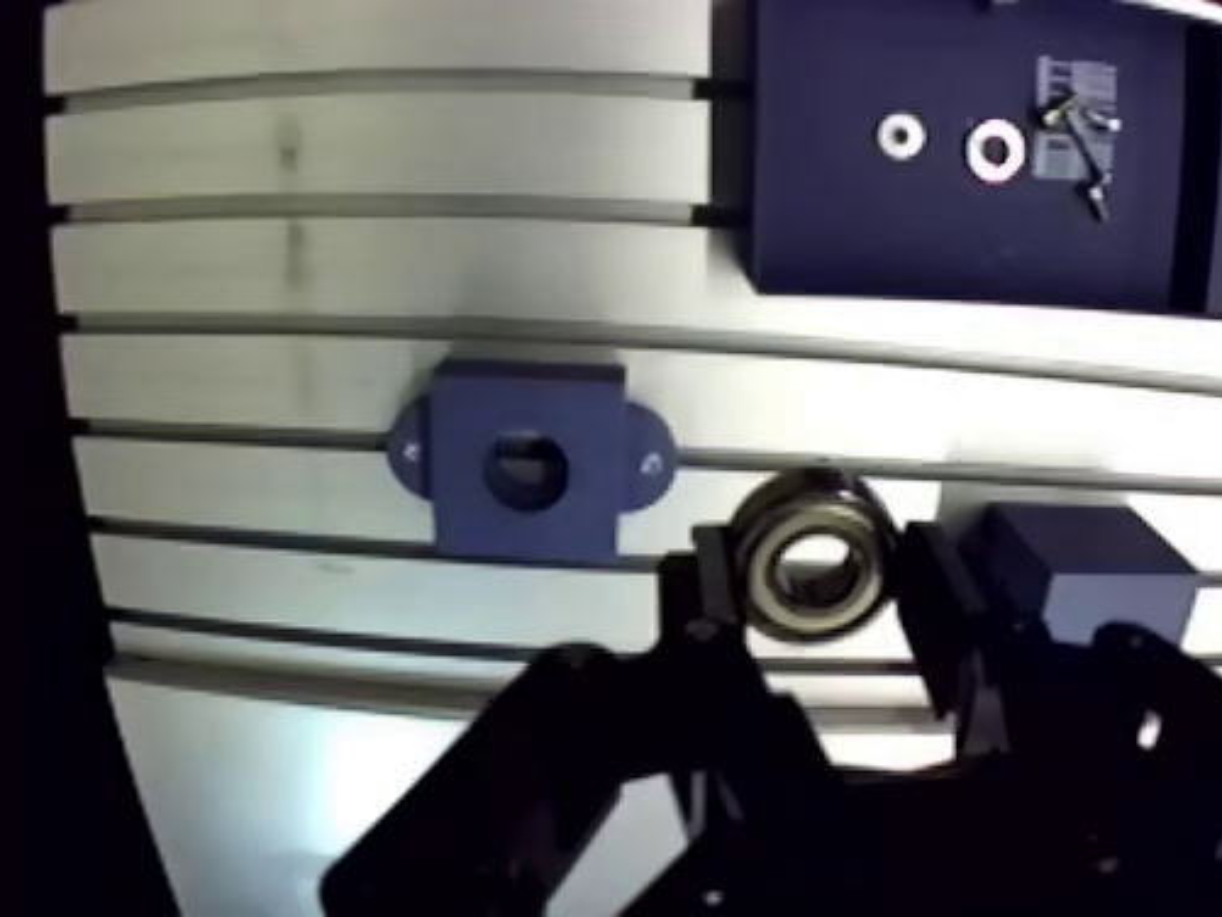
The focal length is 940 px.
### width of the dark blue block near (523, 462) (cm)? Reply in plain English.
It's about 7.9 centimetres across.

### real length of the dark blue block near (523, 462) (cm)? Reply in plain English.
11.8 centimetres.

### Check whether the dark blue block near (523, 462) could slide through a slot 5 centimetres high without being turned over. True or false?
true

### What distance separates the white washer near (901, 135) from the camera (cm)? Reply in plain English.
Somewhere near 33.3 centimetres.

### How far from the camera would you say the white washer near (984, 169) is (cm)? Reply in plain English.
Roughly 33.5 centimetres from the viewpoint.

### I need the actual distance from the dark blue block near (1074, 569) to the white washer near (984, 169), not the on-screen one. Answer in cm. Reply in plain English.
It's about 15.9 centimetres.

